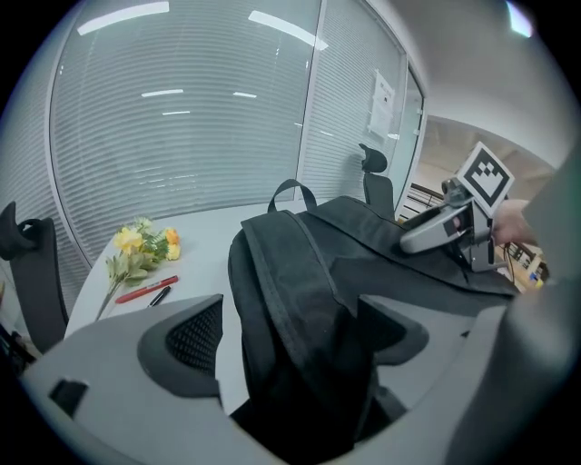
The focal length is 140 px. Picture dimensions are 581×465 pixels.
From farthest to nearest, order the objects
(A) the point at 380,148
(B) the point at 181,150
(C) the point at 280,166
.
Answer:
1. (A) the point at 380,148
2. (C) the point at 280,166
3. (B) the point at 181,150

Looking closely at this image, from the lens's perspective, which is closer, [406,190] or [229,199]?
[229,199]

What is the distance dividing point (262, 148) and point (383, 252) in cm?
55.7

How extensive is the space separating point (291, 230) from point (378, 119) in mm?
1173

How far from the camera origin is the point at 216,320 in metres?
0.06

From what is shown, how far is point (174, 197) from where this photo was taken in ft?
1.32

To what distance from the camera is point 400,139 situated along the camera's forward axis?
39.85 inches

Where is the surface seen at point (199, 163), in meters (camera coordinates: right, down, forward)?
(-0.335, -0.241, 0.403)

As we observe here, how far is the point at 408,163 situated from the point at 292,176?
198.0cm

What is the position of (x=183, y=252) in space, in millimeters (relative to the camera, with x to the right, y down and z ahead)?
(-263, 52, 276)

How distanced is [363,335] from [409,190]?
9.019 ft

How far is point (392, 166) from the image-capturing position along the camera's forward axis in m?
1.15

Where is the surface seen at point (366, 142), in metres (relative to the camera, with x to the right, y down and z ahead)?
(0.513, -0.627, 0.792)

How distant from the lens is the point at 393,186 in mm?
1467

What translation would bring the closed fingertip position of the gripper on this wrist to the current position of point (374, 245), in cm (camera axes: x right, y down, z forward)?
(11.3, -3.2, 7.6)

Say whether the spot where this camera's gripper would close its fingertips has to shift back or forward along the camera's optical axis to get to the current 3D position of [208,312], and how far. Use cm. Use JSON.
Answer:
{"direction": "back", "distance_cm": 5.4}

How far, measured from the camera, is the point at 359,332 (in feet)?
0.23

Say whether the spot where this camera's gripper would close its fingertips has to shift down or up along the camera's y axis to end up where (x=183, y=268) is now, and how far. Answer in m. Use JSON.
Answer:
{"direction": "down", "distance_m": 0.025}

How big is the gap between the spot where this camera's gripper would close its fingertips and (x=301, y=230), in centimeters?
7.6

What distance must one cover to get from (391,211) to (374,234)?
89.3cm

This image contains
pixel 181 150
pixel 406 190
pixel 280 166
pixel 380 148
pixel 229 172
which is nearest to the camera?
pixel 181 150

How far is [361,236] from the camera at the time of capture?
198mm

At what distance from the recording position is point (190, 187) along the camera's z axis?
42.2 cm

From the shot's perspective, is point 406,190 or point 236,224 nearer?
point 236,224

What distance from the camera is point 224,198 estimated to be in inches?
20.35

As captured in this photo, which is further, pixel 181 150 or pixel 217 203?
pixel 217 203

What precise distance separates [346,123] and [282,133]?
0.43m
